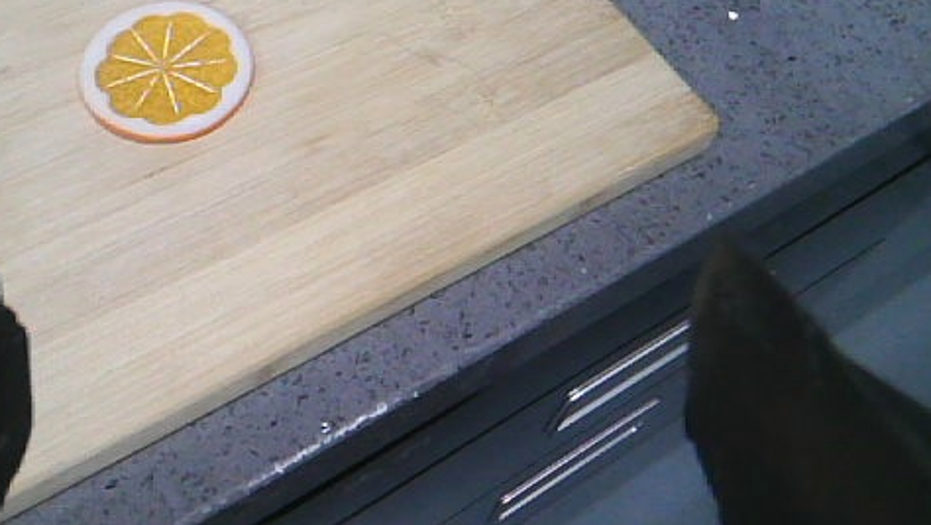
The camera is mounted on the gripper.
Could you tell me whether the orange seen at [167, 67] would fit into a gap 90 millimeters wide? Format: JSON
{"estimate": true}
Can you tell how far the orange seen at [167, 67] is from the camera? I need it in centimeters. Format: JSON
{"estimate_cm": 32.6}
